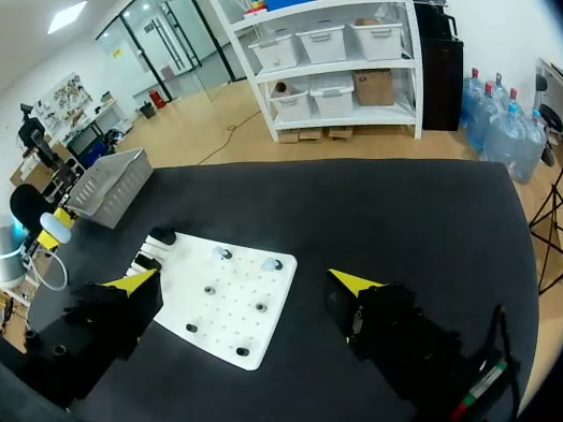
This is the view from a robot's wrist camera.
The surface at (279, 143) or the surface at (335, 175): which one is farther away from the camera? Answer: The surface at (279, 143).
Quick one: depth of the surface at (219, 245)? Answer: 13.4 inches.
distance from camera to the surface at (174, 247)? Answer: 14.3 inches.
